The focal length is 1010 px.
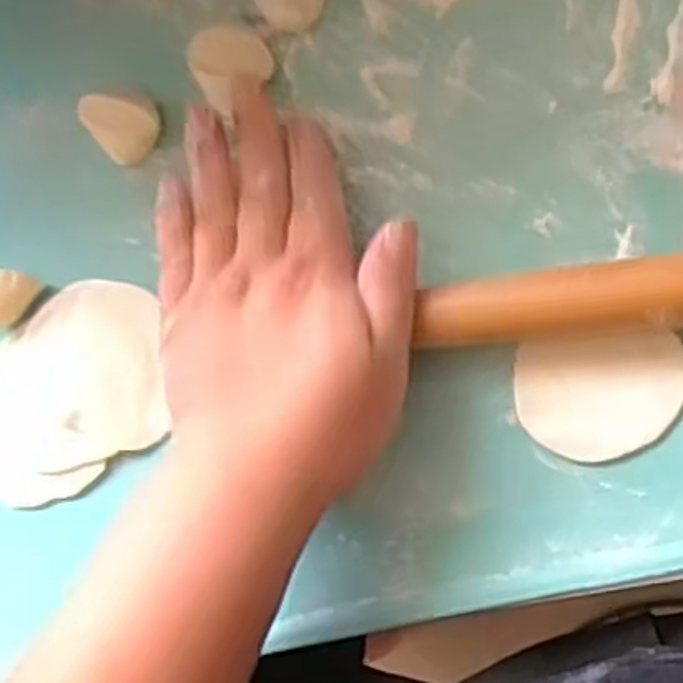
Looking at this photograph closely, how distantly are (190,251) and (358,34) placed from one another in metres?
0.109

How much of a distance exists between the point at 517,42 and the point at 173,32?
0.136 meters

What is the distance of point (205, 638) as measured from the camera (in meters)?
0.304

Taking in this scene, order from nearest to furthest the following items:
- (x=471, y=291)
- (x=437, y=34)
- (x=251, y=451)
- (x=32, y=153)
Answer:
(x=251, y=451) → (x=471, y=291) → (x=437, y=34) → (x=32, y=153)

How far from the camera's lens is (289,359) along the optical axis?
33.8cm

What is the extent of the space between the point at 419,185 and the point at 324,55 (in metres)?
0.064

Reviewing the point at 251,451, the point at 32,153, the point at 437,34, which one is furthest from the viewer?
the point at 32,153

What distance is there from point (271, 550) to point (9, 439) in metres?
0.148

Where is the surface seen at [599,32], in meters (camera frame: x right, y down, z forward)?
(0.098, -0.116, 0.382)

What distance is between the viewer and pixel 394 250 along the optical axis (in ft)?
1.164

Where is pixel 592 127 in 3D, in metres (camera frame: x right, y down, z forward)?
(0.095, -0.080, 0.378)

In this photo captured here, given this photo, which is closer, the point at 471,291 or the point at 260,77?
the point at 471,291

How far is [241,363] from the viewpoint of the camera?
1.133ft

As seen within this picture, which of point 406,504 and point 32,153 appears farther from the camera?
point 32,153

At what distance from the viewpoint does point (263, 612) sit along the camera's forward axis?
321mm

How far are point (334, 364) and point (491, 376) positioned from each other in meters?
0.072

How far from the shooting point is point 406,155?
0.396m

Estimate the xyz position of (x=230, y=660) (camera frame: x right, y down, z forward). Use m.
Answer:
(-0.034, 0.099, 0.311)

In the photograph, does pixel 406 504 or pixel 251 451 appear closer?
pixel 251 451

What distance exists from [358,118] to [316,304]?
0.094 meters

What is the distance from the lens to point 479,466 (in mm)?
373

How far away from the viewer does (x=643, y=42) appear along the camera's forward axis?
1.237ft

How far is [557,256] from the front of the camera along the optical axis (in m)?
0.377
